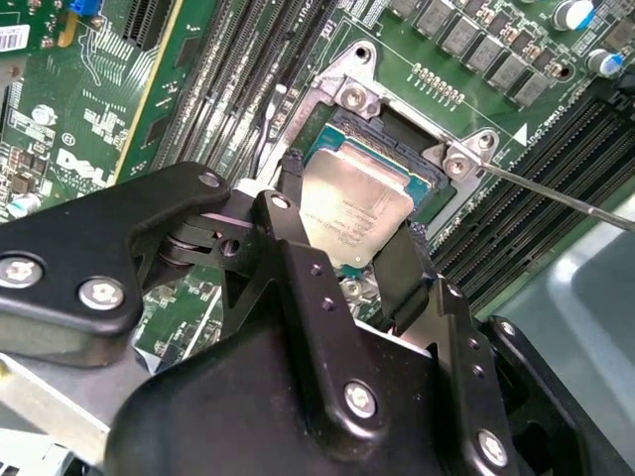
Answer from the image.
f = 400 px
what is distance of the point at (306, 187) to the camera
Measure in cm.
14.3 cm

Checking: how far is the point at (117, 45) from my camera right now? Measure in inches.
5.4 in

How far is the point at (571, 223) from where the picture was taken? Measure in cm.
15.9 cm

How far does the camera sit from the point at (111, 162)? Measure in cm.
16.1 cm

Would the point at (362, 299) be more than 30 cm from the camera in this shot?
no

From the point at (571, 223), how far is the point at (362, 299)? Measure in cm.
9.3 cm

